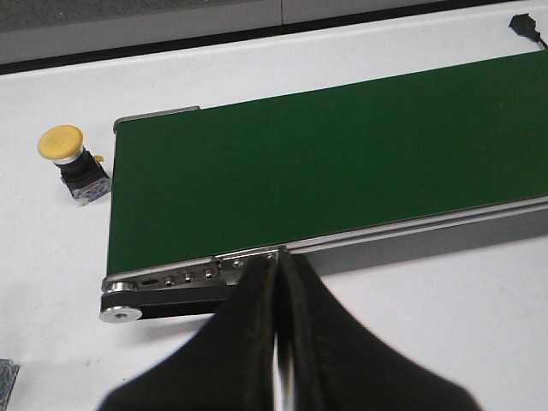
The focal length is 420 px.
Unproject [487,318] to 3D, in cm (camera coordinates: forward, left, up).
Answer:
(33.5, -16.7, -10.2)

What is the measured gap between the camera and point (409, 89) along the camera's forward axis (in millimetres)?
387

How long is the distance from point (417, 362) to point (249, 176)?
0.624 ft

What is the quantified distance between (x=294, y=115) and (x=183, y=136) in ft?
0.327

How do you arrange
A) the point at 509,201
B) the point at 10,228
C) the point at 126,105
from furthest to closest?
the point at 126,105 → the point at 10,228 → the point at 509,201

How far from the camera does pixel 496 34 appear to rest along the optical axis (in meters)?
0.527

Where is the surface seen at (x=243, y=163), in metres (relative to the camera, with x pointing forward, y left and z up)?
(0.350, 0.026, 0.021)

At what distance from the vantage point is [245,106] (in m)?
0.387

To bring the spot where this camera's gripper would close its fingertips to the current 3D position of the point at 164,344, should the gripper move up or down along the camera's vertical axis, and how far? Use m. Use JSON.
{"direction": "down", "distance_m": 0.091}

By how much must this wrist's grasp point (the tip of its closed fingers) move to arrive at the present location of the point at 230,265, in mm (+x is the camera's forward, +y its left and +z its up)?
(190, 31, -23)

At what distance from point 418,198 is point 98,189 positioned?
11.71 inches

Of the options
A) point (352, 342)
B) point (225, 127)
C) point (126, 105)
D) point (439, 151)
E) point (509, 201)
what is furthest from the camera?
point (126, 105)

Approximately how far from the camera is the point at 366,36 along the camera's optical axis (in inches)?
21.38

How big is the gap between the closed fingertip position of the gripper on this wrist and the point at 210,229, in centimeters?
20.5

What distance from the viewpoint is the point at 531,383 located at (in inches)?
12.08

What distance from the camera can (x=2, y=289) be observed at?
0.372 metres

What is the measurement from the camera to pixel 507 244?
0.369m

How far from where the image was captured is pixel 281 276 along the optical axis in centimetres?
10.1

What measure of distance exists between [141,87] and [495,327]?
1.446 feet

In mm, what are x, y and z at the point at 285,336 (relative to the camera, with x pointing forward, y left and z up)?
(102, -3, -36)

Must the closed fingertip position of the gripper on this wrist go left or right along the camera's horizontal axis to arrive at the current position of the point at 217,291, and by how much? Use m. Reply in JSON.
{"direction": "left", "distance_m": 0.040}

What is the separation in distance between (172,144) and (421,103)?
0.729 ft

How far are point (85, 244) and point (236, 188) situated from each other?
165 mm

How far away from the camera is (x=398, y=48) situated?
526 millimetres

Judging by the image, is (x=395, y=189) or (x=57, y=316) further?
(x=57, y=316)

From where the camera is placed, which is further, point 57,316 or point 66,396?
point 57,316

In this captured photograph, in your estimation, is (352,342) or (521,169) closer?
(352,342)
